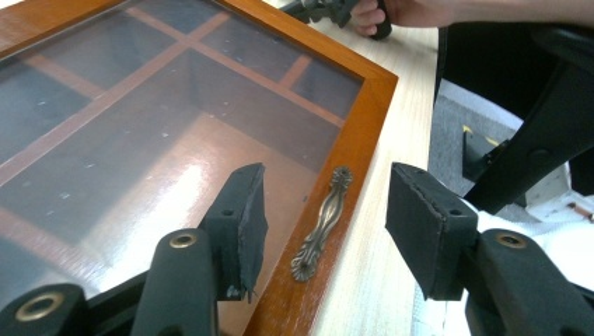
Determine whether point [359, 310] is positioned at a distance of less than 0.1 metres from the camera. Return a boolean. False
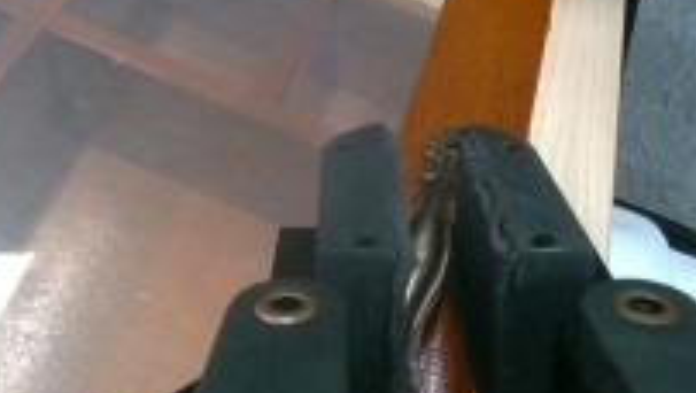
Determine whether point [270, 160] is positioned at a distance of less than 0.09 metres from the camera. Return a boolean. False
